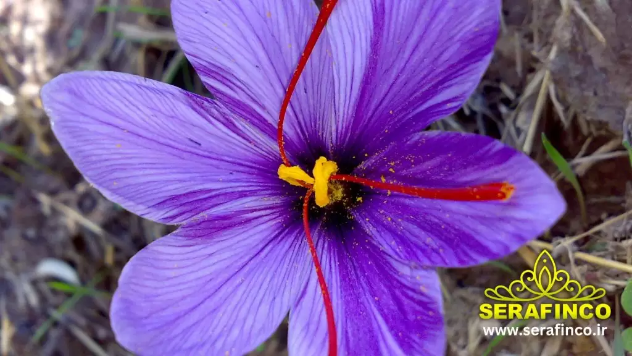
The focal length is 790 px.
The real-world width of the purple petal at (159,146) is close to 19 mm.
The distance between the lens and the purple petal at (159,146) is 114 mm.
